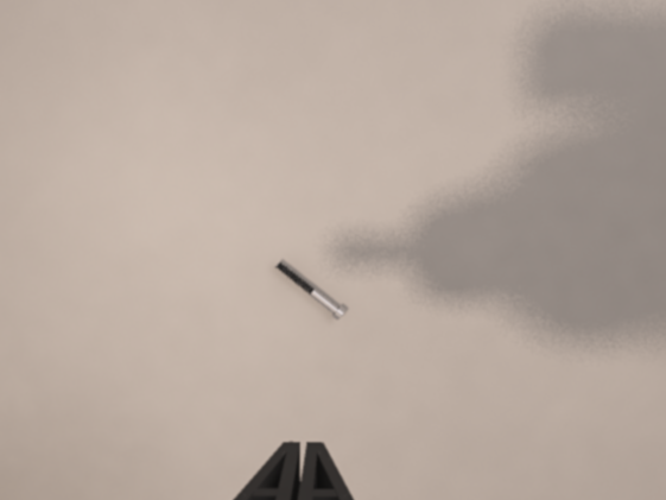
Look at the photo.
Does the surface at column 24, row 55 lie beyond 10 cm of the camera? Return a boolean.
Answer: True
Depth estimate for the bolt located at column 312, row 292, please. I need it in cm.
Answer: Estimated at 20.8 cm.
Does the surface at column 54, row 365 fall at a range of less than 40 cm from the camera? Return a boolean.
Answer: True
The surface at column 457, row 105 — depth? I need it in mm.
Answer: Looks like 202 mm.
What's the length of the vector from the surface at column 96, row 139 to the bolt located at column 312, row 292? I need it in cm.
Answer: About 8.5 cm apart.
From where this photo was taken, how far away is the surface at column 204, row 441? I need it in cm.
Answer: The camera is 22.0 cm from the surface at column 204, row 441.
